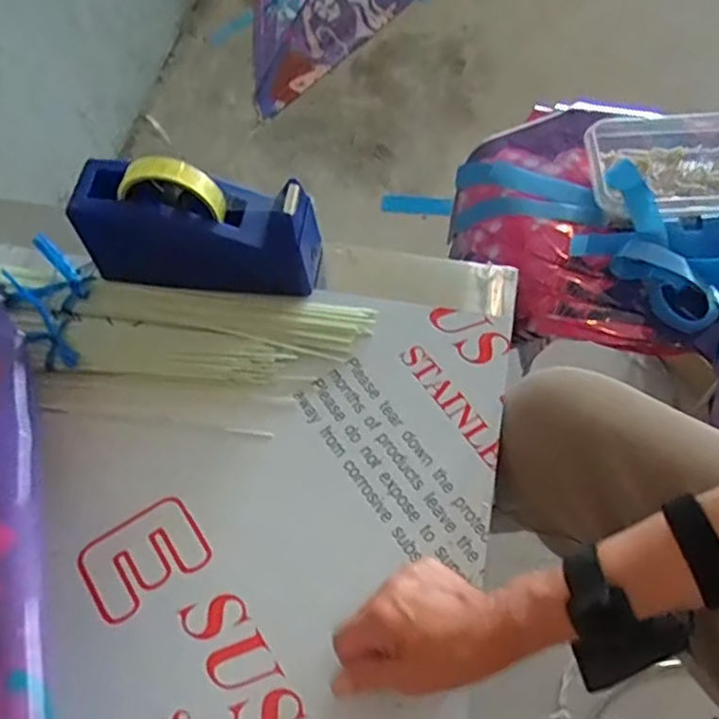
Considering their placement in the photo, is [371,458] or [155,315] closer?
[371,458]

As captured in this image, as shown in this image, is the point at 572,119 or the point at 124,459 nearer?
the point at 124,459

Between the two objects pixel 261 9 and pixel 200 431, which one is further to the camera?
pixel 261 9

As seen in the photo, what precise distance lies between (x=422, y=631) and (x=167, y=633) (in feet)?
0.672

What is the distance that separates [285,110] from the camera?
1437mm

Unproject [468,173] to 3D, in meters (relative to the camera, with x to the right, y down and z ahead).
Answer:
(0.122, -0.207, 0.741)

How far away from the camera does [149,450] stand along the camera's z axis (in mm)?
561

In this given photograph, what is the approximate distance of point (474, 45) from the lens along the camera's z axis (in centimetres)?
148.5

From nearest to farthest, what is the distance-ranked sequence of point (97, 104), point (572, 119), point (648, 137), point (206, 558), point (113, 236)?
point (206, 558) → point (113, 236) → point (648, 137) → point (572, 119) → point (97, 104)

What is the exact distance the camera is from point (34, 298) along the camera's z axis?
24.79 inches

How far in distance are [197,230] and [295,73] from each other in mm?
1039

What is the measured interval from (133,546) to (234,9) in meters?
1.446

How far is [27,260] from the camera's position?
0.684 m

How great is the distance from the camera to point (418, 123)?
141.5 centimetres

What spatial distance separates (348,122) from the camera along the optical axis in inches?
56.19

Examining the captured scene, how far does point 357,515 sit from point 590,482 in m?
0.185

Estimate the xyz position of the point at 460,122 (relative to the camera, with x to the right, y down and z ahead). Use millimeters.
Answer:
(216, -499, 1408)

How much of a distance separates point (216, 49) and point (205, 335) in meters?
1.156

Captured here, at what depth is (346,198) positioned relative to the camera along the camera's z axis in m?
1.318

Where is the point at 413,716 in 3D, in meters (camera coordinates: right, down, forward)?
(0.038, 0.255, 0.455)

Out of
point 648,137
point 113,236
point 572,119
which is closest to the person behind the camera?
point 113,236

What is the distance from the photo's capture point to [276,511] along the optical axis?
53.5cm

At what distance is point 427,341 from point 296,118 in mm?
992
